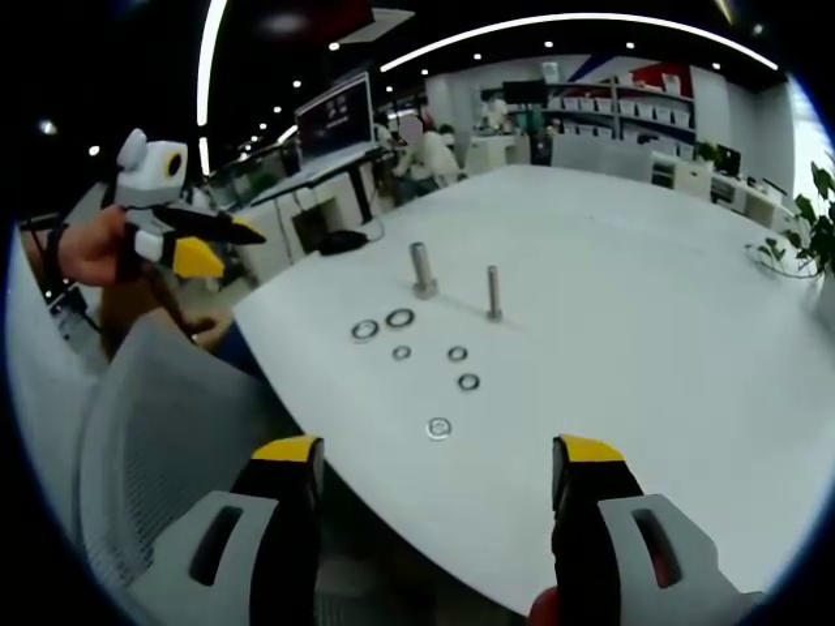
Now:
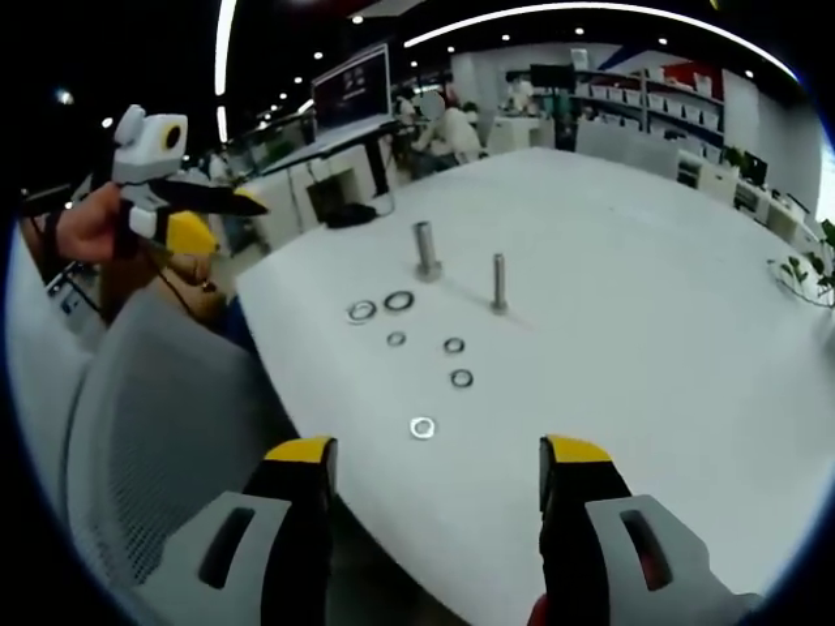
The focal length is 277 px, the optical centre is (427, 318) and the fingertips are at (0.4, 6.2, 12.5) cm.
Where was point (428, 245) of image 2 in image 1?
[424, 264]
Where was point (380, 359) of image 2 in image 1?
[387, 372]
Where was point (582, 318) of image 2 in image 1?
[573, 320]
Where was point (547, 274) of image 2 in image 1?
[537, 283]
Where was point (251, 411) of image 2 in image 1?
[258, 434]
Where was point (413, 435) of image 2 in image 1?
[429, 437]
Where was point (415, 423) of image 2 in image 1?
[430, 425]
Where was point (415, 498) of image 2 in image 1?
[437, 495]
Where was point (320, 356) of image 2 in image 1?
[328, 374]
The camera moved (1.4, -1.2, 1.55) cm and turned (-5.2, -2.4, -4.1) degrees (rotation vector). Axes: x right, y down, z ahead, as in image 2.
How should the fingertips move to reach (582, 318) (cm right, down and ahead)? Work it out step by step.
Match in image 1: (573, 320)
Lens distortion: too large to triangulate
Depth ≈ 24.2 cm
Right of the camera ≈ 15.2 cm
Down from the camera ≈ 0.0 cm
Offset = (right, down, depth) - fingertips = (15.2, 0.0, 24.2) - (0.4, 6.2, 12.5) = (14.8, -6.2, 11.7) cm
Between the fingers? no
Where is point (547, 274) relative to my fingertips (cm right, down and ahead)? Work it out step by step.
Match in image 1: (537, 283)
Lens distortion: too large to triangulate
Depth ≈ 30.2 cm
Right of the camera ≈ 14.1 cm
Down from the camera ≈ -5.2 cm
Offset = (right, down, depth) - fingertips = (14.1, -5.2, 30.2) - (0.4, 6.2, 12.5) = (13.7, -11.4, 17.7) cm
Between the fingers? no
